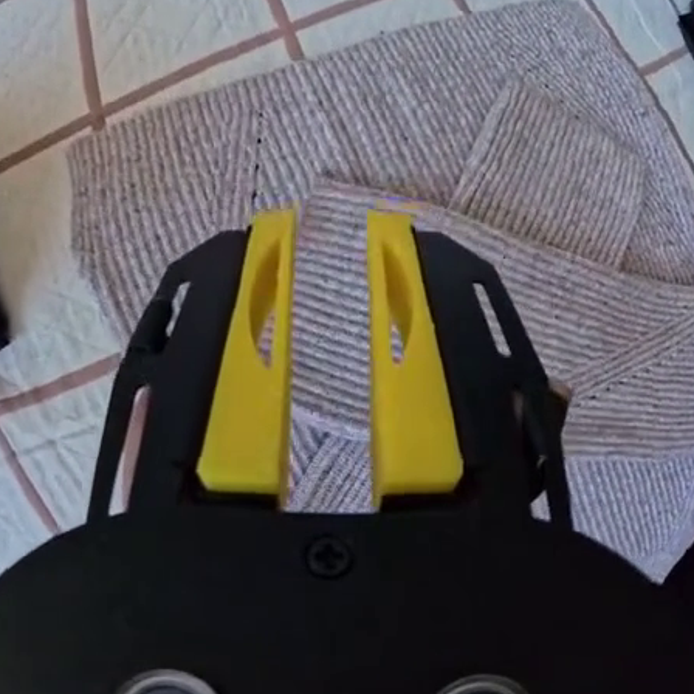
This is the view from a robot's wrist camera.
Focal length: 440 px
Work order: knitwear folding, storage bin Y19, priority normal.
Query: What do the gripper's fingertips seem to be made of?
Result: Yellow plastic
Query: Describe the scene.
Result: A grayish ribbed knit garment lies partly folded on a pale fabric surface with a grid of brownish-pink lines. A black gripper with two upright jaws reaches over it from the bottom of the view.
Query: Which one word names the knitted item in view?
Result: Sweater
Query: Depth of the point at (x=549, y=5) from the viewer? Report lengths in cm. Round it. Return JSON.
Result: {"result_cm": 38}
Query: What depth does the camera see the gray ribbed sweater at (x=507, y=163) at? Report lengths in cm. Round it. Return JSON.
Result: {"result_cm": 36}
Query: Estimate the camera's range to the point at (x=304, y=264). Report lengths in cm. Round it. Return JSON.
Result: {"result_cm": 34}
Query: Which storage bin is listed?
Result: The listed storage bin is Y19.
